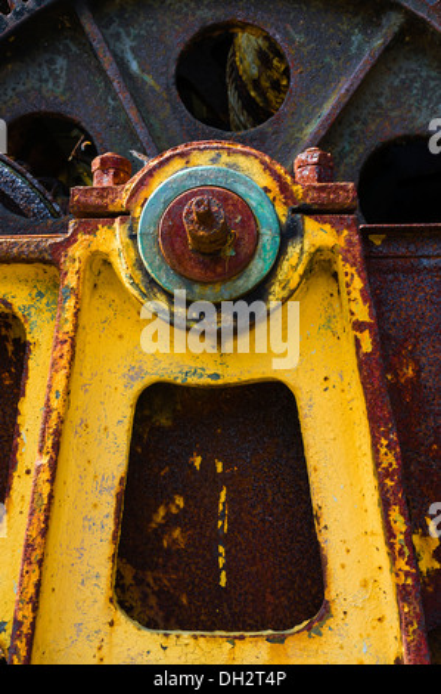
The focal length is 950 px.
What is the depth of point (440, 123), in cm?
153.1
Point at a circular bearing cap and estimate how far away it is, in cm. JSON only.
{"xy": [207, 266], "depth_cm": 105.9}
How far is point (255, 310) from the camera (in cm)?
107.8
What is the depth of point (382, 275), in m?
1.211
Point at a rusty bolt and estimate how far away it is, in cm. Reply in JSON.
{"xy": [205, 225], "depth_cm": 102.5}
